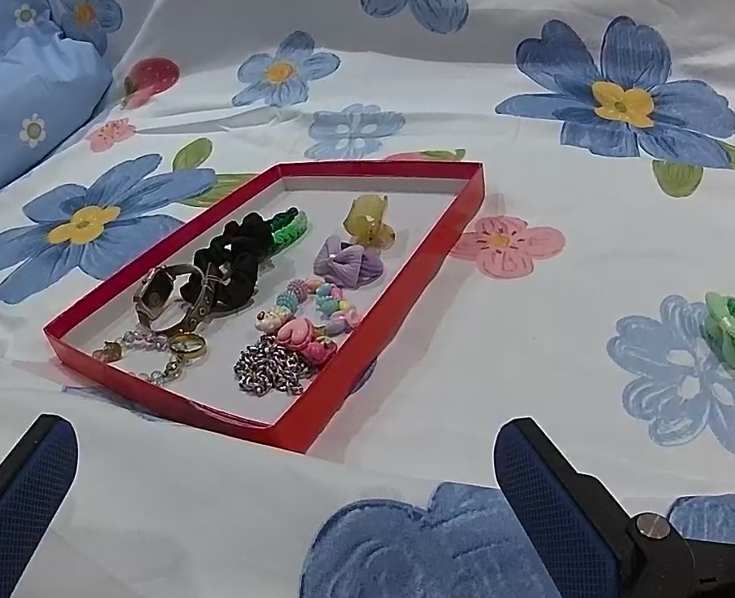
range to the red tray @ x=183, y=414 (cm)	22
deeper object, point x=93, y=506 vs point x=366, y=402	point x=366, y=402
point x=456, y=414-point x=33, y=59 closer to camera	point x=456, y=414
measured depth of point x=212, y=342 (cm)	30
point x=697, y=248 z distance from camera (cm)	30
